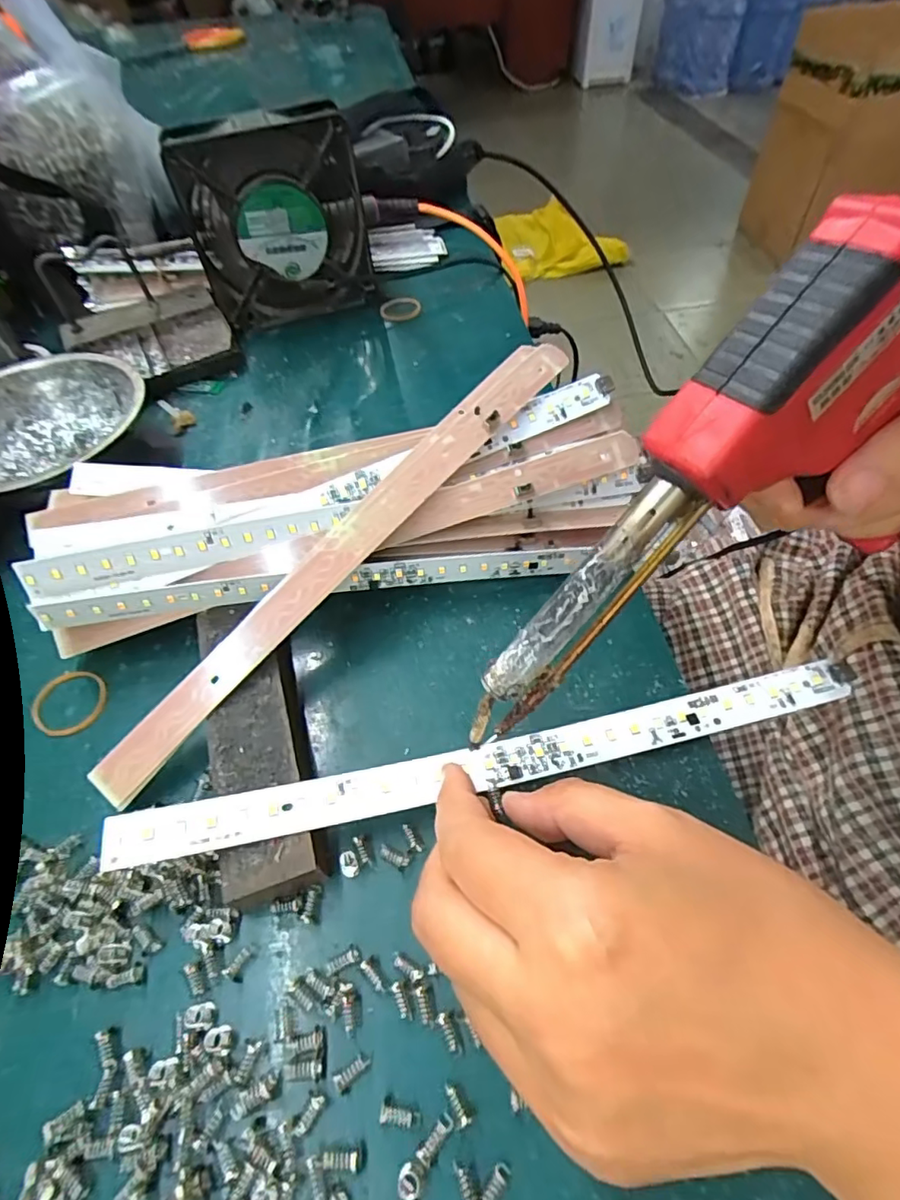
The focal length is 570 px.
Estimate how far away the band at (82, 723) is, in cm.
25.7
